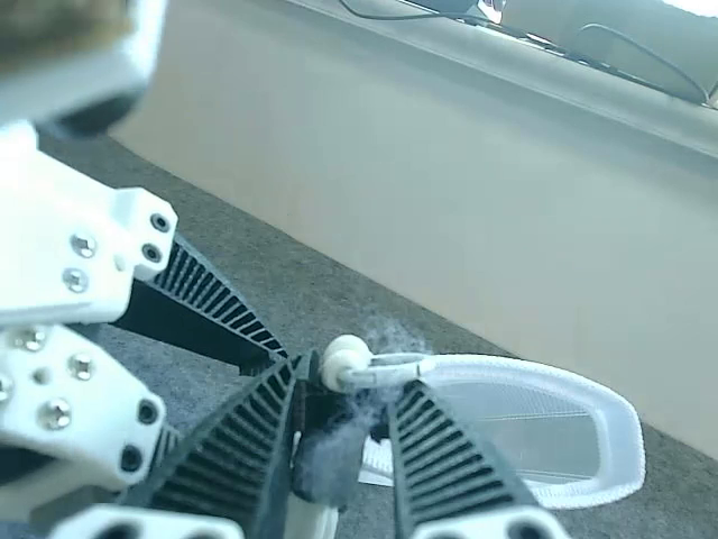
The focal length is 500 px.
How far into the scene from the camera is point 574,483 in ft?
0.52

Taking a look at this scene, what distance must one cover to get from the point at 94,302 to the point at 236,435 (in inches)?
1.71

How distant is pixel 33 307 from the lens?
0.10 m

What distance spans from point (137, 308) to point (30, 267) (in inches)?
1.87

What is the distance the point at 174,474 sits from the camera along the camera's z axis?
0.271 feet

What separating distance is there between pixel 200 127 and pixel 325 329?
12.23 inches

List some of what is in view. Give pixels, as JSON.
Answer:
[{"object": "pouch", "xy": [526, 426]}]

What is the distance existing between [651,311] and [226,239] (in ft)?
1.42

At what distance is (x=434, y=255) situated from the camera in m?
0.53

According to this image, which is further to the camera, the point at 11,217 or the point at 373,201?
the point at 373,201

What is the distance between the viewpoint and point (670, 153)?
39.4cm

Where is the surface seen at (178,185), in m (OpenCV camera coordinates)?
(-0.248, -0.108, 0.648)

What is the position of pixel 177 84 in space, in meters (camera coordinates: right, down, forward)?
(-0.231, -0.219, 0.600)

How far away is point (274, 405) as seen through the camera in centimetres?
10.7

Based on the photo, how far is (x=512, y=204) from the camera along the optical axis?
0.47 metres

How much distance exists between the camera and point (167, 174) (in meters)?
0.66

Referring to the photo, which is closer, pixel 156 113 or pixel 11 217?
pixel 11 217
